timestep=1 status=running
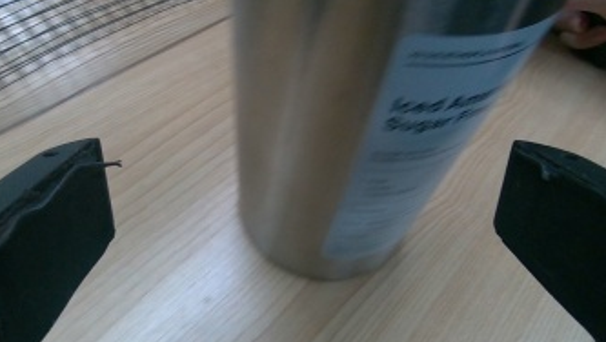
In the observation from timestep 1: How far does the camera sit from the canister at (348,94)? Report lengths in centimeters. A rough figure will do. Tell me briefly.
Looks like 11 cm.
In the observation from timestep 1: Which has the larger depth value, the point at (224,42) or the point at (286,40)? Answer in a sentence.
The point at (224,42) is deeper.
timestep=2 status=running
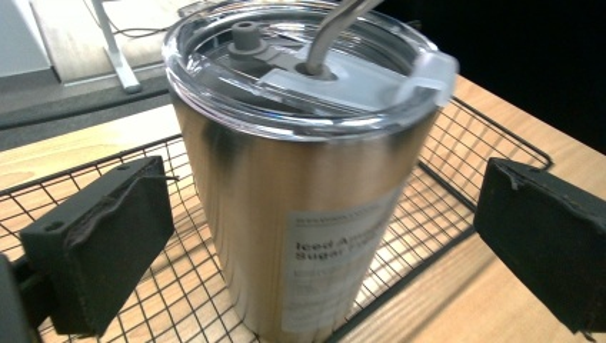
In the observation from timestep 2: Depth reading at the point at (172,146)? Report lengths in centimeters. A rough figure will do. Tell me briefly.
Roughly 31 cm.
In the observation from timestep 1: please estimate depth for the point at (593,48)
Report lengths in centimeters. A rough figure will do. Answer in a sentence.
It's about 30 cm away.
